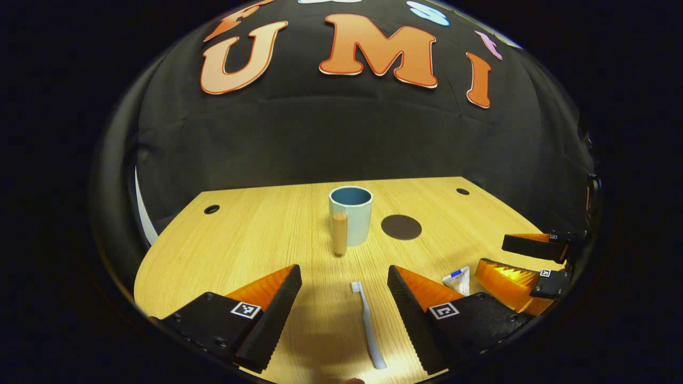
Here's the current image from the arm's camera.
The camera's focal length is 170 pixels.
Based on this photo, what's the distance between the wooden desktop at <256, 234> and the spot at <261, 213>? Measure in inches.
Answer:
Around 4.1in, point to point.
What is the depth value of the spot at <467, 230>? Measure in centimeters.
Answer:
The depth is 33.2cm.
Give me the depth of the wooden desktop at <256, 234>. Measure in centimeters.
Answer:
The wooden desktop at <256, 234> sits about 34.5cm away.
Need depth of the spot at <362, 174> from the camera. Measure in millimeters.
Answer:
The depth is 606mm.
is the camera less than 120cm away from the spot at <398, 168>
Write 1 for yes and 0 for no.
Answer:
1
